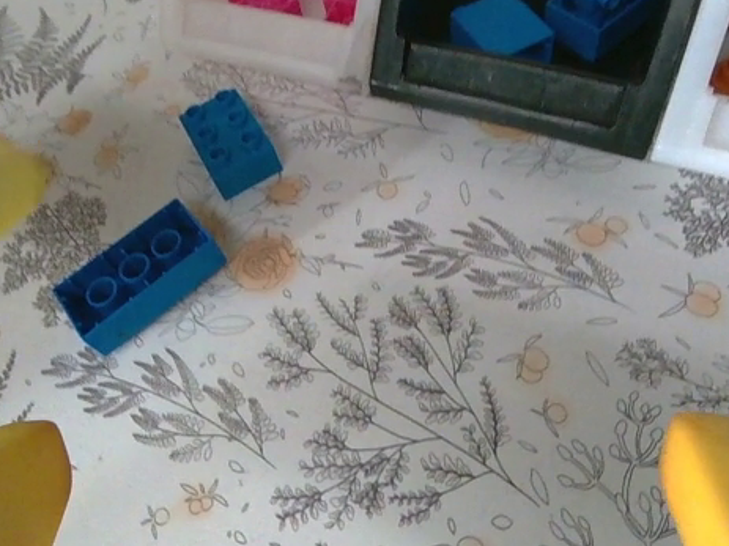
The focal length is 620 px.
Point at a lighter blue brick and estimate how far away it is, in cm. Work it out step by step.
Location: (230, 140)
Endpoints: (200, 159), (262, 125)
Apparent size = sqrt((262 - 200)^2 + (159 - 125)^2) = 71 px
Real size ≈ 3.3 cm
Depth = focal length * real size / apparent size = 620 * 3.3 / 71 = 28.8 cm
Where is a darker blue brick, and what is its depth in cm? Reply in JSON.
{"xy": [140, 274], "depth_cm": 25.9}
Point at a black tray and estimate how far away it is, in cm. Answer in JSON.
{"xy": [510, 90], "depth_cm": 25.5}
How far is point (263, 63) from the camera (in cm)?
29.5
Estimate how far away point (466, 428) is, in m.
0.219
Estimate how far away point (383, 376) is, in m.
0.234
